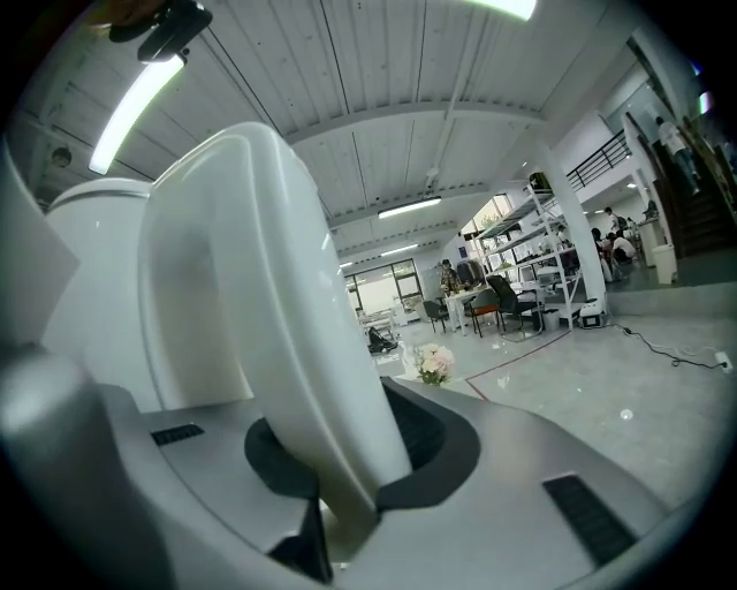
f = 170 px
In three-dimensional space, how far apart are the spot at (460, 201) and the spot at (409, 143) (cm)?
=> approx 235.3 centimeters
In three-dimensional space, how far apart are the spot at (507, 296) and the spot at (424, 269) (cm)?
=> approx 270.5 centimeters
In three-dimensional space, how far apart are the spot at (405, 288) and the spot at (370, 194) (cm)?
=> approx 273.5 centimeters
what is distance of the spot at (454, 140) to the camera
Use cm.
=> It's 184.4 centimeters away.
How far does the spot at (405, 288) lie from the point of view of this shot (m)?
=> 4.782 meters or so.
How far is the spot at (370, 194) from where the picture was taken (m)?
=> Roughly 2.868 meters.
